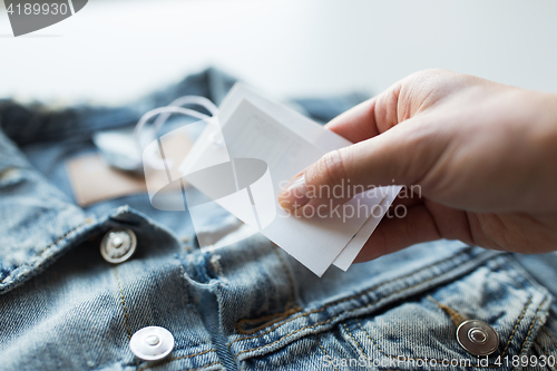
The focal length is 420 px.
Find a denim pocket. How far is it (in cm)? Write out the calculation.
Pixel: (414, 323)
Opposite edges: (238, 357), (550, 299)
Size in pixels = √((550 - 238)² + (357 - 299)²) = 317 px
Physical size ≈ 11.4 cm
Depth = focal length · physical size / size in pixels = 420 · 11.4 / 317 = 15.1 cm
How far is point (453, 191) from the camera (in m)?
0.13
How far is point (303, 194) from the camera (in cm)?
14.8
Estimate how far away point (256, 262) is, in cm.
16.4
